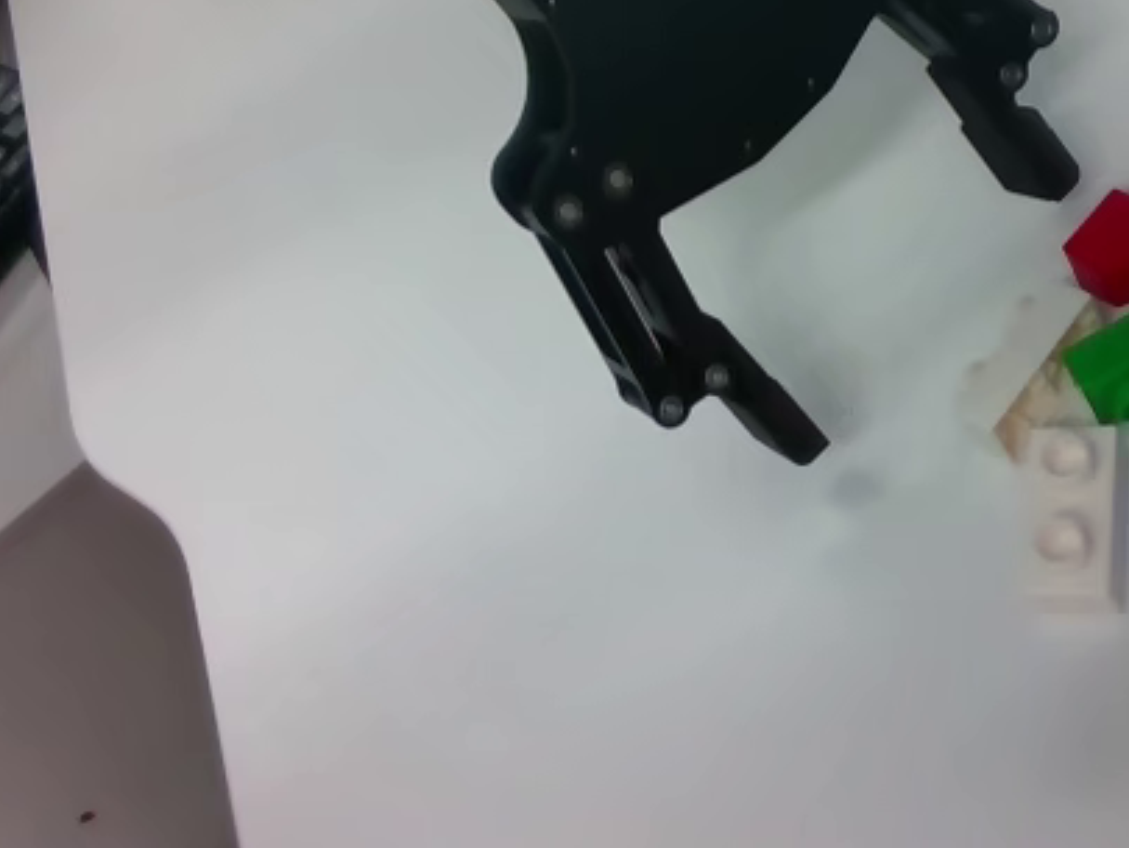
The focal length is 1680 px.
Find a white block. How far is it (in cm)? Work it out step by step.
Position in the image: (1069, 472)
Edges: (1070, 428), (1070, 612)
Apparent size = 612 - 428 = 184 px
Real size ≈ 3.3 cm
Distance = focal length * real size / apparent size = 1680 * 3.3 / 184 = 30.1 cm
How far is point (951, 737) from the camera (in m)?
0.291
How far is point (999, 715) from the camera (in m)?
0.289
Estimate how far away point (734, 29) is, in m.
0.266
